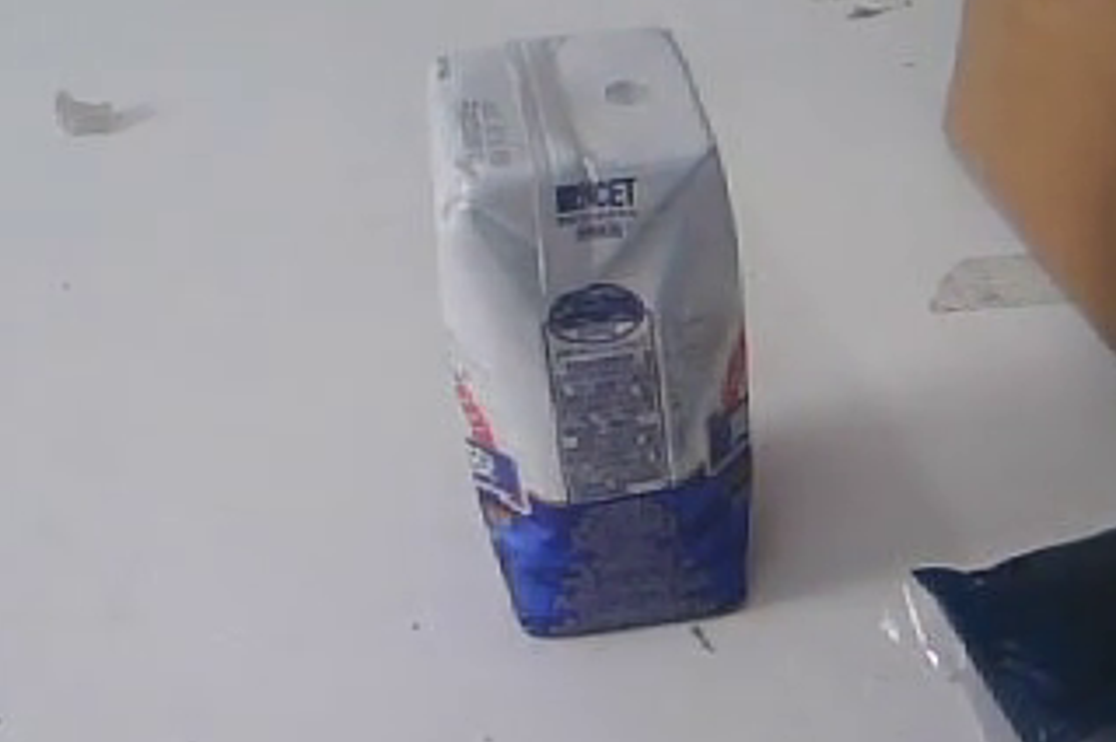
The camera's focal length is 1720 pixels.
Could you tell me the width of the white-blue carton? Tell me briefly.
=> 5.0 centimetres, roughly.
